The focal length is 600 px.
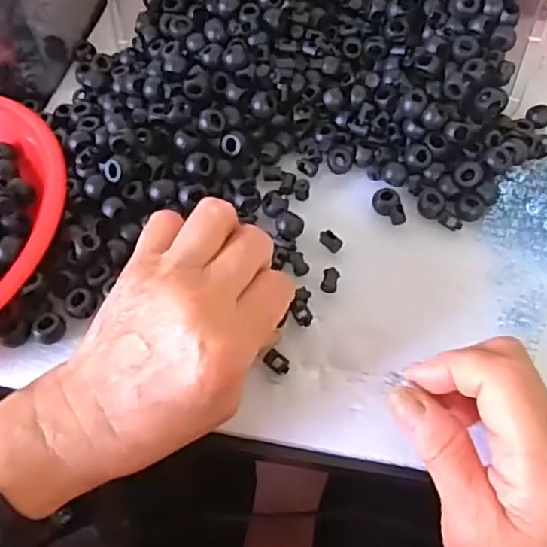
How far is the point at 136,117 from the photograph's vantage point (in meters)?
0.396

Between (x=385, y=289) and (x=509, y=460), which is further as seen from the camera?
(x=385, y=289)

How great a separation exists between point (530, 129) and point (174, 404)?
0.996 feet

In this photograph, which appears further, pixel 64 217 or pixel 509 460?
pixel 64 217

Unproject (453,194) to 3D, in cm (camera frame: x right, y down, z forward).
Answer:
(11.4, -5.0, 37.6)

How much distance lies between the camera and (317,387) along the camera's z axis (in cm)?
33.2

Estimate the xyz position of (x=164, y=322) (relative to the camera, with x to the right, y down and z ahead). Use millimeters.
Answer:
(-47, 21, 265)

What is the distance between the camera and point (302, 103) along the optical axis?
0.404 metres

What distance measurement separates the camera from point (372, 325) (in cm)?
34.8

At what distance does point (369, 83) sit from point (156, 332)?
9.38 inches

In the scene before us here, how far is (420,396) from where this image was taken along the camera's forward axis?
0.895ft

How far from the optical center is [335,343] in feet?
1.133

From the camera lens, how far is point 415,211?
38.0 centimetres

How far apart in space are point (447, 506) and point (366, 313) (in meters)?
0.122

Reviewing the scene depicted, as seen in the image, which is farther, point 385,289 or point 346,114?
point 346,114

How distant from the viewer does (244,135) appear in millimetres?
398

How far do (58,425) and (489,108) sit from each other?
314mm

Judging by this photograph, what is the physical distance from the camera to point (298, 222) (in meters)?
0.371

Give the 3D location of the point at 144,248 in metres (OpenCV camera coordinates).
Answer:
(-0.063, -0.012, 0.295)

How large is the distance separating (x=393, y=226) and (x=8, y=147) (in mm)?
264

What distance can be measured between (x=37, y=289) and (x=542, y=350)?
283mm

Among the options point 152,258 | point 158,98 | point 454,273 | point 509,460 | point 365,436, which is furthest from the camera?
point 158,98

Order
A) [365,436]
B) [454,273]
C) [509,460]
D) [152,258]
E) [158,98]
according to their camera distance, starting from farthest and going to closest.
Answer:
[158,98] > [454,273] > [365,436] > [152,258] > [509,460]
